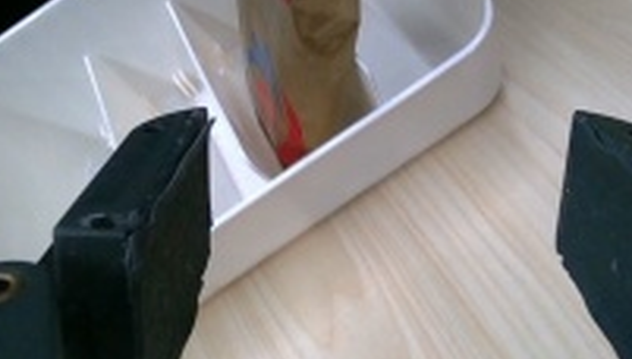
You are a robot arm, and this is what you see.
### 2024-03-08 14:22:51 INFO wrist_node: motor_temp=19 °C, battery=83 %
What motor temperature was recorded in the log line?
The recorded motor temperature was 19 °C.

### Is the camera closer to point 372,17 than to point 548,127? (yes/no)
no

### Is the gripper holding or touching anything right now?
No, nothing between its jaws

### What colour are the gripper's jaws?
Black, or very dark

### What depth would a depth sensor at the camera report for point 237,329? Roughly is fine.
Point 237,329 sits about 0.30m away.

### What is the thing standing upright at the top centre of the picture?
It looks like a crinkled brownish-gold packet with red and blue markings.

